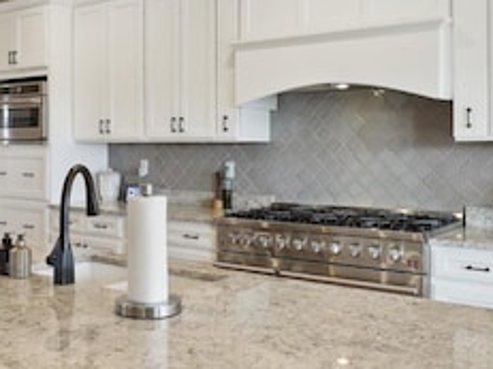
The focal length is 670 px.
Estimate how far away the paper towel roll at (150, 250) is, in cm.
162.4
